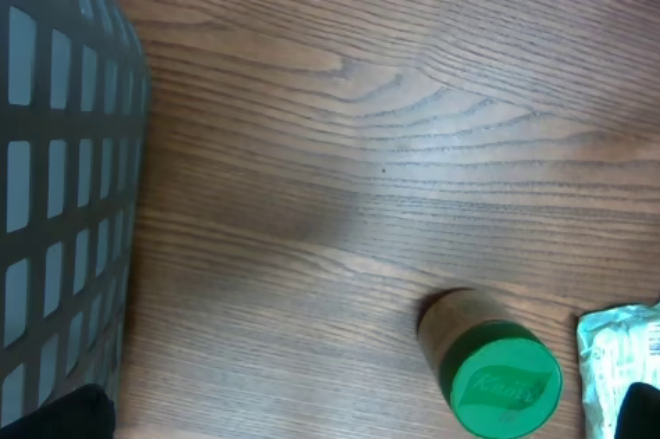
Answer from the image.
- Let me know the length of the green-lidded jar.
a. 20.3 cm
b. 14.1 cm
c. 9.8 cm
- c
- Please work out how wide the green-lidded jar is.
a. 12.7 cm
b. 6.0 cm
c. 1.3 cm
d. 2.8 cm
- b
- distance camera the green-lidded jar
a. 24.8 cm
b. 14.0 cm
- a
